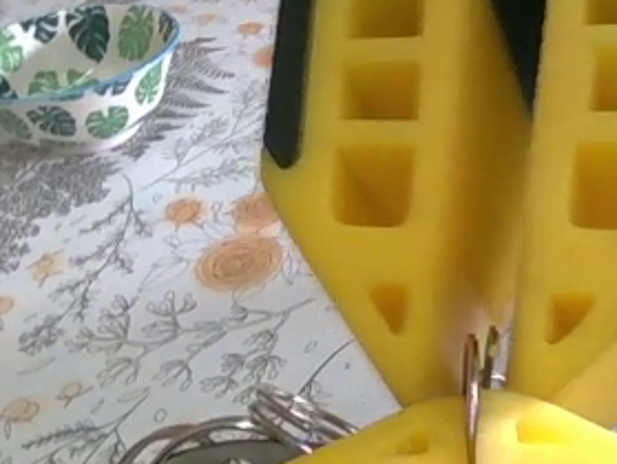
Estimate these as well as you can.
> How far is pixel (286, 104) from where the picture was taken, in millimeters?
~110 mm.
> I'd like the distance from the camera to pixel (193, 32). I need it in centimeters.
~63.3 cm.
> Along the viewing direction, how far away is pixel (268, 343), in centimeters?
~36.7 cm.
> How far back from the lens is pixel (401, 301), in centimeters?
~10.0 cm.
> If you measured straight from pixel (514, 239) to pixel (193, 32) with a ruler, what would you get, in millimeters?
~539 mm.
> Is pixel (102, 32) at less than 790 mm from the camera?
Yep.
